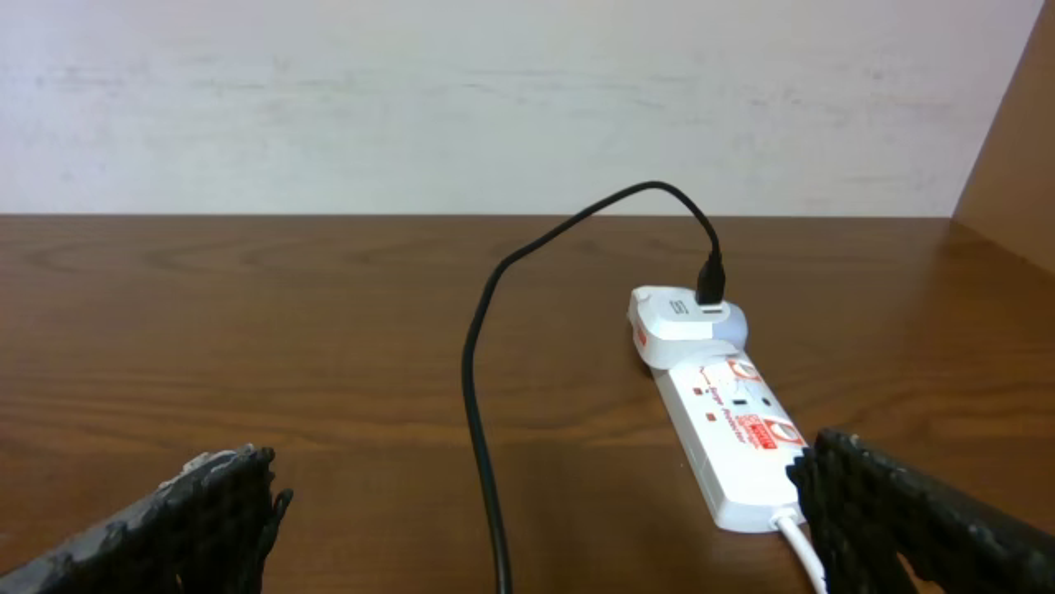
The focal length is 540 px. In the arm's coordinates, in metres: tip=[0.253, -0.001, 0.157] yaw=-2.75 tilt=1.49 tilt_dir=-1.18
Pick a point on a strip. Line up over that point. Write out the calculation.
Strip: pixel (736, 438)
Where the gripper would land: below the picture
Offset right in the picture ≈ 0.121 m
Offset up in the picture ≈ 0.156 m
Picture right, in the arm's axes = (cos(yaw), sin(yaw)) = (cos(-2.75), sin(-2.75)) = (-0.924, -0.382)
Picture up, in the arm's axes = (-sin(yaw), cos(yaw)) = (0.382, -0.924)
Move = offset right × picture right + offset up × picture up = 0.121 × (-0.924, -0.382) + 0.156 × (0.382, -0.924) = (-0.052, -0.190) m
New position = tip + move = (0.253, -0.001) + (-0.052, -0.190) = (0.201, -0.191) m
Distance to move = √((-0.052)² + (-0.190)²) = 0.197 m
Already lined up (within 0.02 m)? 0.197 ≥ 0.02, so no
